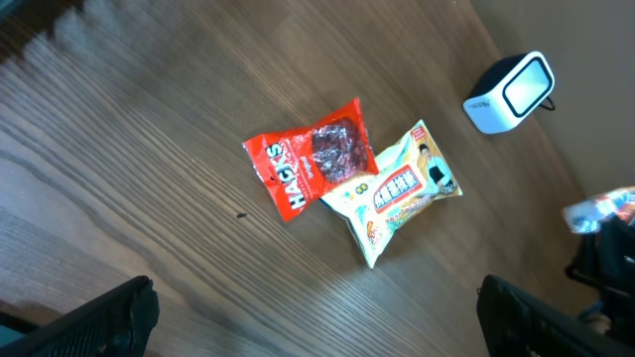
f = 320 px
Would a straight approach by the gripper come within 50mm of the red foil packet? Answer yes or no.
no
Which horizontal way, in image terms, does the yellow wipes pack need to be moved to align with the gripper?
left
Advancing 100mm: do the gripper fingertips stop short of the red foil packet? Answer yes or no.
yes
